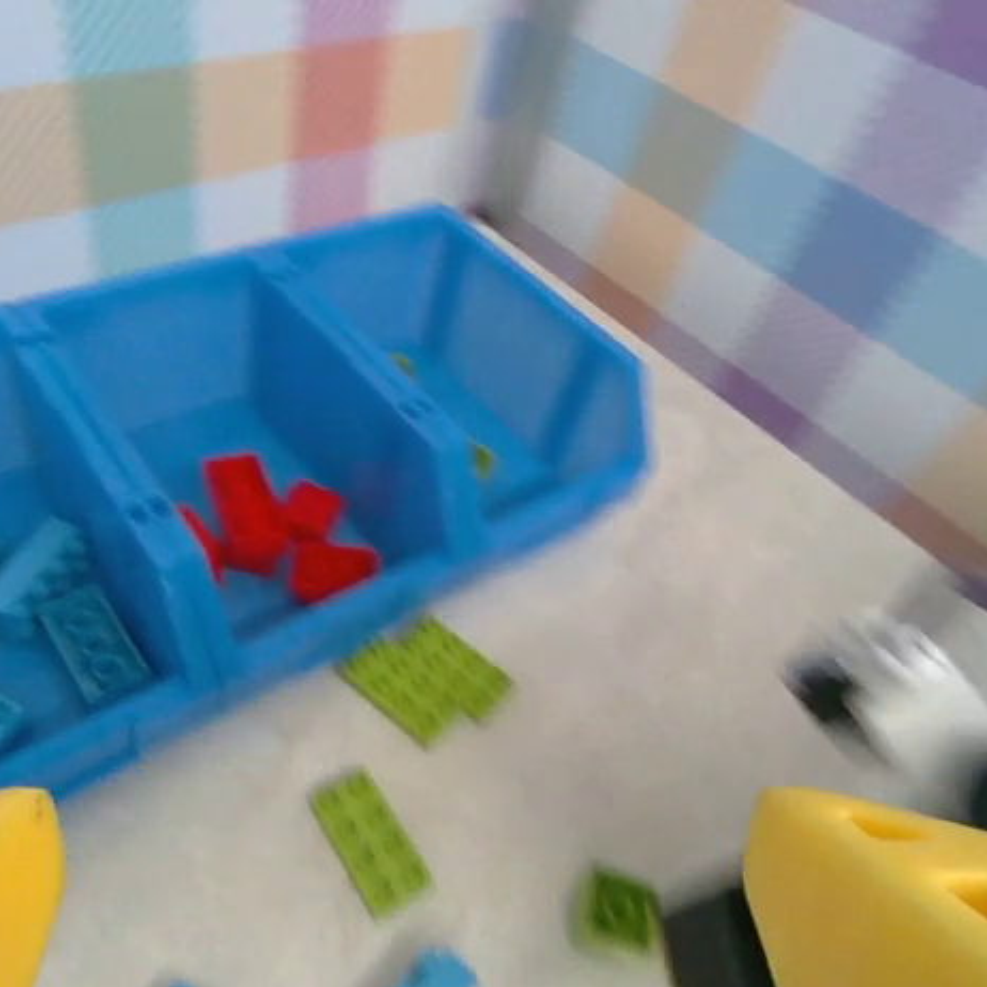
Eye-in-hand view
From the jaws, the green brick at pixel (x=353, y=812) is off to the left as seen in the photo.
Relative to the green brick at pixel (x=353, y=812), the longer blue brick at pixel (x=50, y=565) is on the left in the image.
